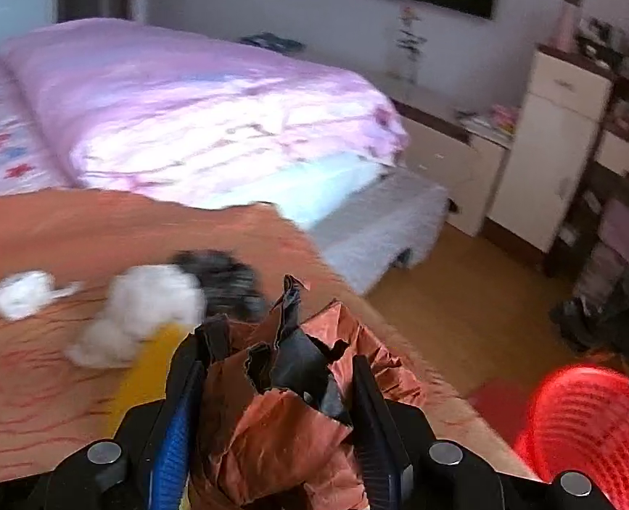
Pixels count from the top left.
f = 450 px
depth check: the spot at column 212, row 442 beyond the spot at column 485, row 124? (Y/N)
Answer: N.
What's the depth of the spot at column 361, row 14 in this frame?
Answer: 216.3 centimetres.
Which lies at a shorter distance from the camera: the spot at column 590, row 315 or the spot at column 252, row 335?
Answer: The spot at column 252, row 335.
